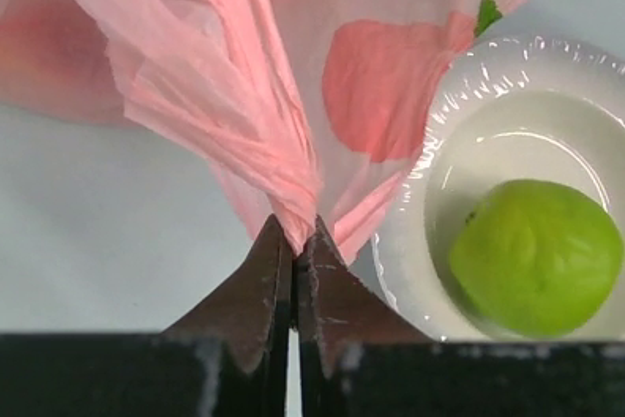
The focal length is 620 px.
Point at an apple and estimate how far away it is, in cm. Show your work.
Location: (537, 256)
Edges: (469, 215), (605, 300)
Size in the image = √((605 − 469)² + (300 − 215)²) = 160 px
Real size ≈ 7.4 cm
Depth = focal length × real size ÷ size in the image = 620 × 7.4 ÷ 160 = 28.7 cm
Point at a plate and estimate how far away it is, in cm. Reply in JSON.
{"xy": [535, 135], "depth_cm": 36.4}
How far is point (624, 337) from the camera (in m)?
0.337
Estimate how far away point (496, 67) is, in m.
0.351
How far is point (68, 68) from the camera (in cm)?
32.1
